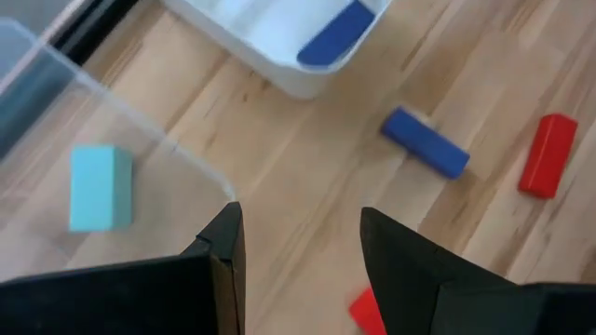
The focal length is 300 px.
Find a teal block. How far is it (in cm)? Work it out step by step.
Position in the image: (101, 186)
Opposite edges: (101, 144), (101, 231)
Span in pixels = 231 - 144 = 87 px
Actual span ~ 6.2 cm
Depth = focal length * actual span / span in pixels = 300 * 6.2 / 87 = 21.4 cm
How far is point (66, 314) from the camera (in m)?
0.039
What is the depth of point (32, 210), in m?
0.241
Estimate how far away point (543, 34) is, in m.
0.291
